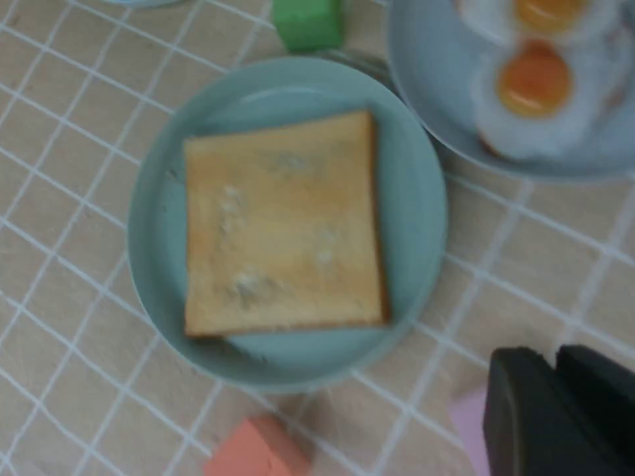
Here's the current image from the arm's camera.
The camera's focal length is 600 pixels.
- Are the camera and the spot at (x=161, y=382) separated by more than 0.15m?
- Yes
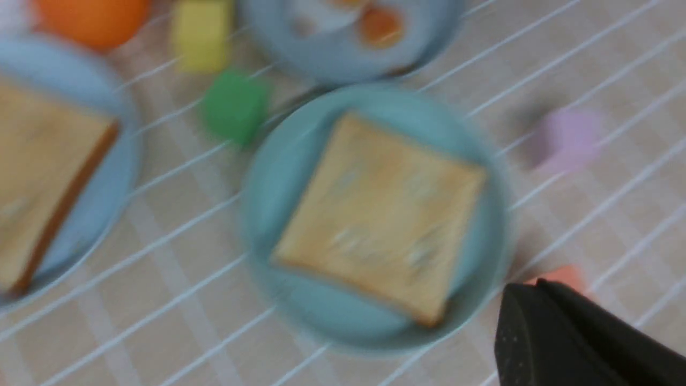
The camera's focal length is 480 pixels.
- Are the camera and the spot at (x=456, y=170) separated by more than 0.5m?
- No
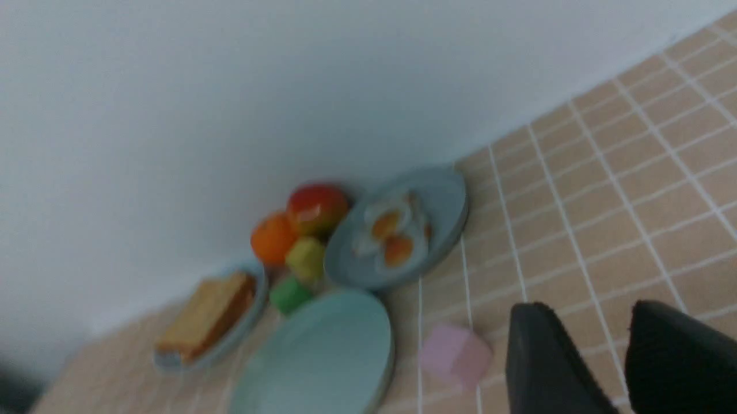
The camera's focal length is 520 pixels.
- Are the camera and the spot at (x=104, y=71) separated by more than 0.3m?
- Yes
